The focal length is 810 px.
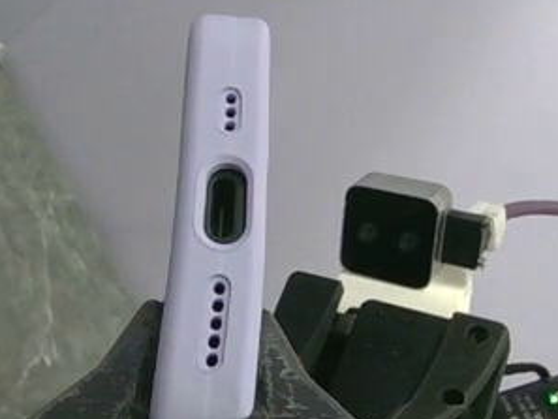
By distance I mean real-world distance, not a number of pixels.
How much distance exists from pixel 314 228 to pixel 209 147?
0.749 m

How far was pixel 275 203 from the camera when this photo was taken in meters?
0.868

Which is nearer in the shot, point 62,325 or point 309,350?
point 309,350

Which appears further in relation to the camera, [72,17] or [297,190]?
[72,17]

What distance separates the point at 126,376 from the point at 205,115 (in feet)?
0.120

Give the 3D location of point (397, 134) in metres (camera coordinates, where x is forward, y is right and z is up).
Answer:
(0.836, 0.120, 0.076)

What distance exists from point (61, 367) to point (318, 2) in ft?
1.500

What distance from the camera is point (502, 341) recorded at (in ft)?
0.976

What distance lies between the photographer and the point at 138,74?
35.91 inches

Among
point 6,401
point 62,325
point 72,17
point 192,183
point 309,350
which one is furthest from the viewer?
point 72,17

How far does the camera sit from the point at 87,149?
92.9 cm

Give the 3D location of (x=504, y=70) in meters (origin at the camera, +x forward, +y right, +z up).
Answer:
(0.810, 0.221, 0.137)

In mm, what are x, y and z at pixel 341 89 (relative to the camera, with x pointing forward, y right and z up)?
(851, 63, 125)

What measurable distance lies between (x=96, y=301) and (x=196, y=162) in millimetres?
698

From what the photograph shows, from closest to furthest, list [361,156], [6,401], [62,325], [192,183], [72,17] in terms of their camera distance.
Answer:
[192,183] → [6,401] → [62,325] → [361,156] → [72,17]

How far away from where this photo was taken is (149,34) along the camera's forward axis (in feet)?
2.982

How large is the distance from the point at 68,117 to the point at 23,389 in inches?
16.35

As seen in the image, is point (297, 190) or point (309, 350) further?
point (297, 190)

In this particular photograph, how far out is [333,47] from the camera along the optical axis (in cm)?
85.4

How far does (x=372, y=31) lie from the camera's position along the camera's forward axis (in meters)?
0.844

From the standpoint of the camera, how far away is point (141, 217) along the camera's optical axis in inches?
35.80

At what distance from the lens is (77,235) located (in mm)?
823

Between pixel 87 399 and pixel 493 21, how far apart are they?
78.4cm
